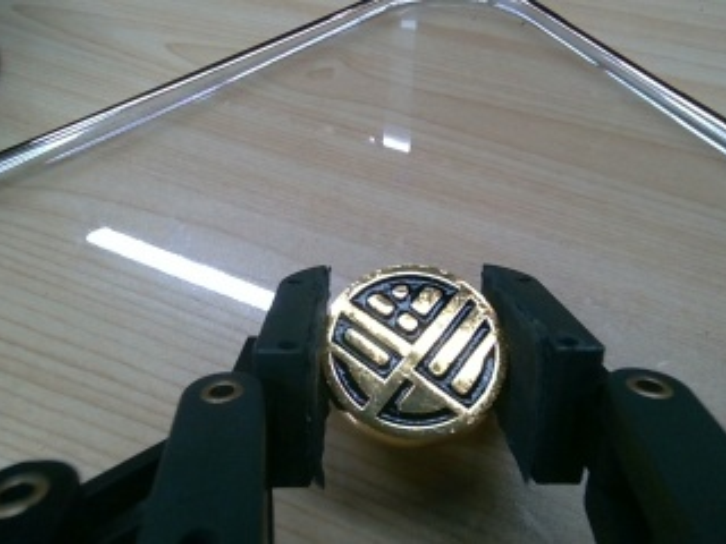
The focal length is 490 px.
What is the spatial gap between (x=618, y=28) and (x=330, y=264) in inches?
5.61

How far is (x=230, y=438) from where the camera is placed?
57 millimetres

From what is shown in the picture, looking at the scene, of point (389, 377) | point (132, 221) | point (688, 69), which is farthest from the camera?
point (688, 69)

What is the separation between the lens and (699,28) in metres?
0.177

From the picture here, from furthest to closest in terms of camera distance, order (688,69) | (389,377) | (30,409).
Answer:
(688,69)
(30,409)
(389,377)

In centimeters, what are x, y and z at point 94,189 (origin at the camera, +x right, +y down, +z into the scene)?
(-8.1, -2.5, 14.7)

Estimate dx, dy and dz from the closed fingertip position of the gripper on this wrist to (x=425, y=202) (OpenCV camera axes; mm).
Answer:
(9, -26, 27)

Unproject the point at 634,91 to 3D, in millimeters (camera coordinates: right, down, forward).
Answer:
(89, -59, 161)

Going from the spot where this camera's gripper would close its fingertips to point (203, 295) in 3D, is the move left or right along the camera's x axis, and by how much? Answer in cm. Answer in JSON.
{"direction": "left", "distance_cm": 5.0}

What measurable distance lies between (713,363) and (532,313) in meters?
0.067

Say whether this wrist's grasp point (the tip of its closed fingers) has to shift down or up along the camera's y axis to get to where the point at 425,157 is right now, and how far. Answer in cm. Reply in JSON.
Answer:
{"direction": "up", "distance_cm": 4.1}

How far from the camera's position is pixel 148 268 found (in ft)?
0.431

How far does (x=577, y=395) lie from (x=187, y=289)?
9.7 cm

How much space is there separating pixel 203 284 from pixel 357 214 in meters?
0.046

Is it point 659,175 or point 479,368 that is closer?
point 479,368

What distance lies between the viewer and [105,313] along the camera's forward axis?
125 mm

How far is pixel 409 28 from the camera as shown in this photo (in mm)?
183

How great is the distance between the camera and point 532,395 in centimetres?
7.3

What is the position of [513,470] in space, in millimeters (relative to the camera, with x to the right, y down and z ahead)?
(31, 41, 103)

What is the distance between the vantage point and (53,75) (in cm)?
17.6

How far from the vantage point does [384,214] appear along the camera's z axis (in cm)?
13.8

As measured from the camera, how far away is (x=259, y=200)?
0.142 m

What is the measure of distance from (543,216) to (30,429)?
13.7 centimetres

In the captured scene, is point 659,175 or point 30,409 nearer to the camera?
point 30,409

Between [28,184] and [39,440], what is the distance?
8.1cm

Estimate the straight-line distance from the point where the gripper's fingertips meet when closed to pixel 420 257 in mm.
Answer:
22

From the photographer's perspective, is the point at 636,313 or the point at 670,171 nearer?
the point at 636,313
